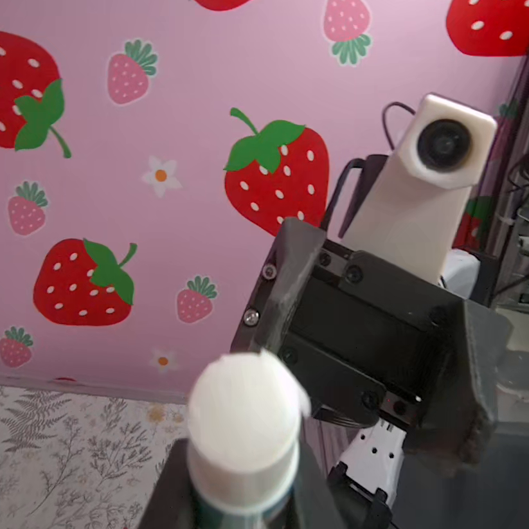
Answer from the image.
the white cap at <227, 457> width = 0.6 inches
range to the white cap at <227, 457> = 2.4 inches
